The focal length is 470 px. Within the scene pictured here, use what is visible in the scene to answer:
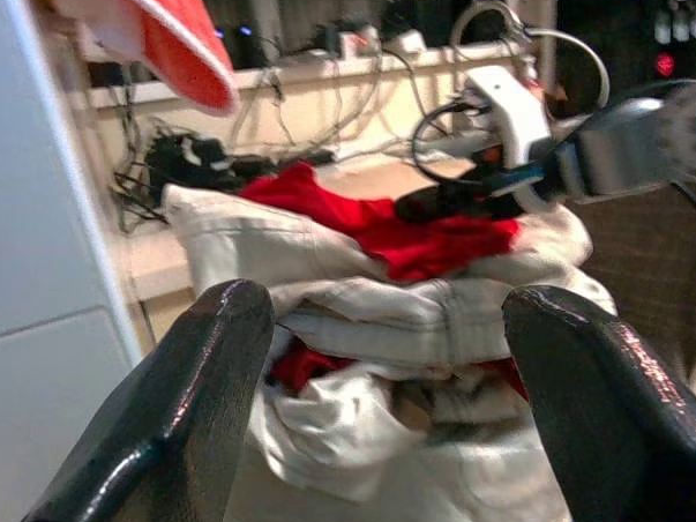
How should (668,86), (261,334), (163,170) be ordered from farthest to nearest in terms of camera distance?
(163,170), (668,86), (261,334)

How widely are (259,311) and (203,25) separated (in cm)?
41.7

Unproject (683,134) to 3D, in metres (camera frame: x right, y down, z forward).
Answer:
(0.194, -0.073, 0.271)

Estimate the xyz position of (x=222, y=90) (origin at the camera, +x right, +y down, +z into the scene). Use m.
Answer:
(-0.122, -0.165, 0.454)

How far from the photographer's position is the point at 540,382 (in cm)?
8.7

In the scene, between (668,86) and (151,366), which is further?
(668,86)

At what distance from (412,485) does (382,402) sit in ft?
0.23

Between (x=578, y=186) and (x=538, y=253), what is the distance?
0.257ft

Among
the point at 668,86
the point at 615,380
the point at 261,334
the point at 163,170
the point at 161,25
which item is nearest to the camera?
the point at 615,380

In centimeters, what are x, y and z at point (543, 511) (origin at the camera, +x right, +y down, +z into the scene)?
(16.7, 21.4, 40.1)

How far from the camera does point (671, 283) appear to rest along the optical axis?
482 millimetres

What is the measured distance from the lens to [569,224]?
0.42 m

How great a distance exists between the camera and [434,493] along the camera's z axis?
35.8 centimetres

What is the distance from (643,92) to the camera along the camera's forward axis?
0.30m

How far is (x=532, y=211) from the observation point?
34.9cm

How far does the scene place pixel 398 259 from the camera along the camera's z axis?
0.36 m

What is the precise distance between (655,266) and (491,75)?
0.29 m

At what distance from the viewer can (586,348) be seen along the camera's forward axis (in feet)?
0.24

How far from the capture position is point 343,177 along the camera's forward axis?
33.07 inches

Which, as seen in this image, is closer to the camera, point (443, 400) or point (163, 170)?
point (443, 400)

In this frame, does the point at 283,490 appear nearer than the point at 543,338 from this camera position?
No

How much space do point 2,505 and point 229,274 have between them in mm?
233

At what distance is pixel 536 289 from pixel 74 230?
1.050 feet
